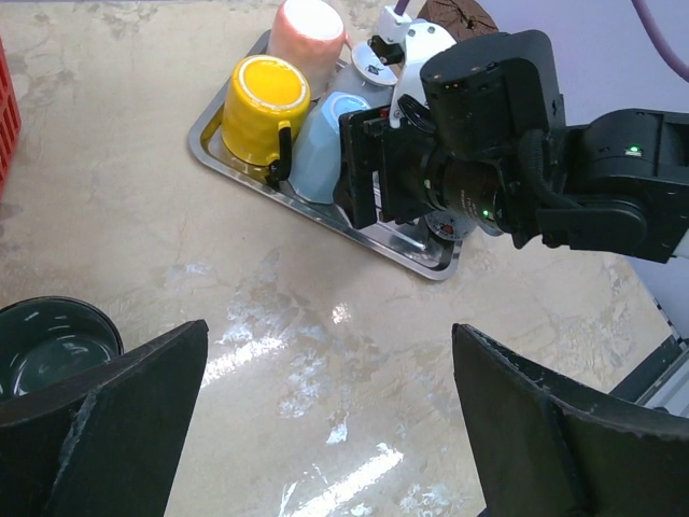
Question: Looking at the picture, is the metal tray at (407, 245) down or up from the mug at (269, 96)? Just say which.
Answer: down

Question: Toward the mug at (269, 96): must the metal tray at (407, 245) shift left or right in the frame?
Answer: left

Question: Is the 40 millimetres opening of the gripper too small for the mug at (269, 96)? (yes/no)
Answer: yes

